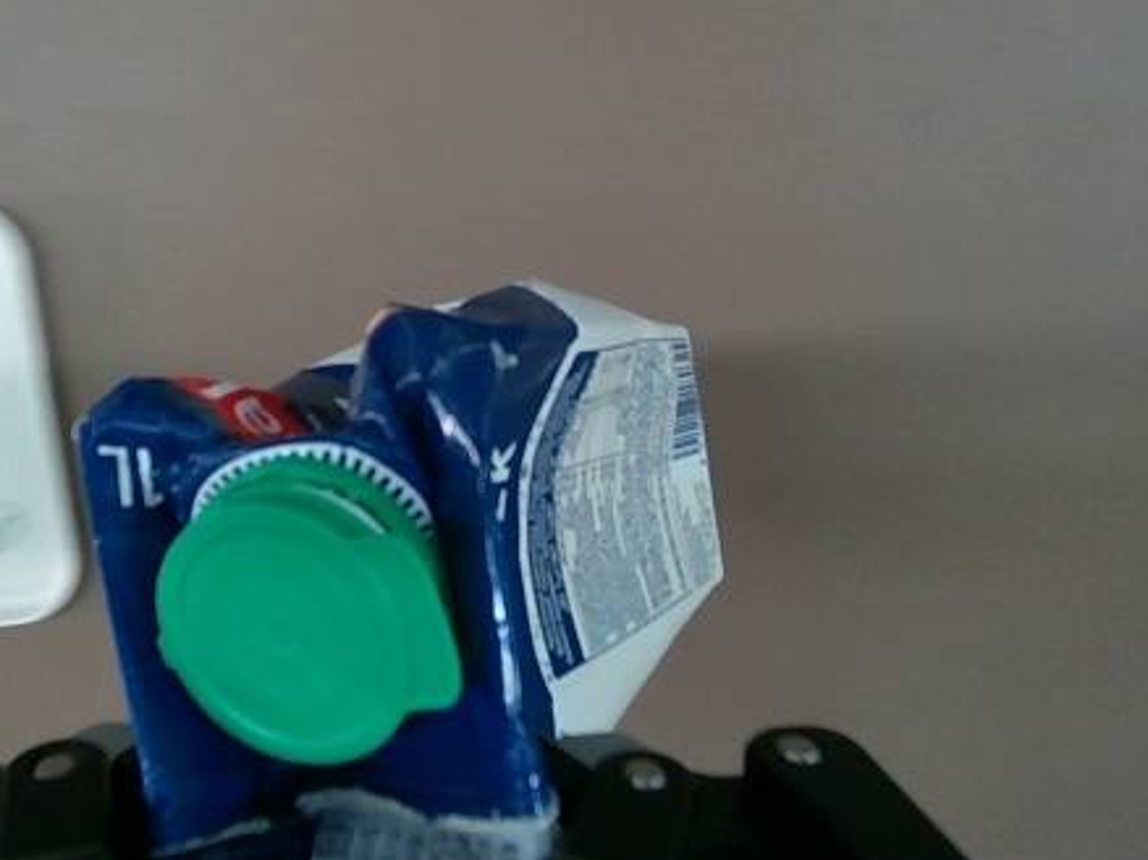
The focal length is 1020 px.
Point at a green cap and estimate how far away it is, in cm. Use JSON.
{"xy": [302, 614], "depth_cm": 9.4}
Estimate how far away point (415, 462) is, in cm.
10.2
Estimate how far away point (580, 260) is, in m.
0.511
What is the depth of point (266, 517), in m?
0.094
